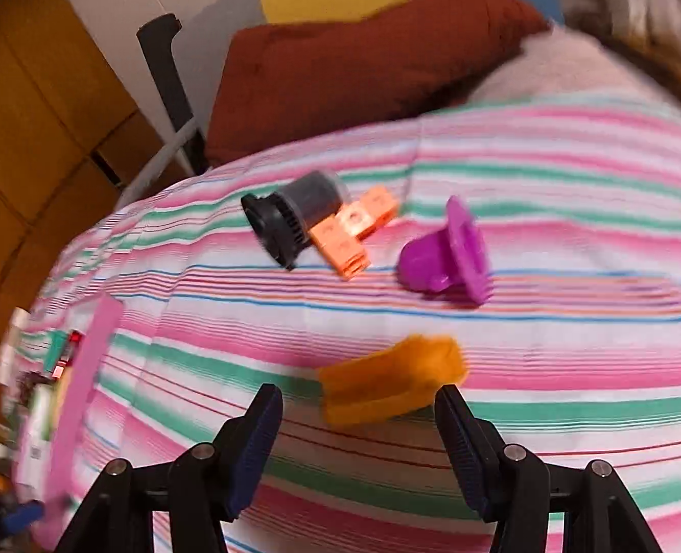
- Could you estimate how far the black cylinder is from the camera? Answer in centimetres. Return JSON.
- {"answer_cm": 20.0}
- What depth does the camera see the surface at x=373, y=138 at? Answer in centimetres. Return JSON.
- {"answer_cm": 30.1}
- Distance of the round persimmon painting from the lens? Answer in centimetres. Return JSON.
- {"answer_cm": null}
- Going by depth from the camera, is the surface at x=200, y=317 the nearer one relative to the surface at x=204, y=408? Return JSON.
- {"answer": false}
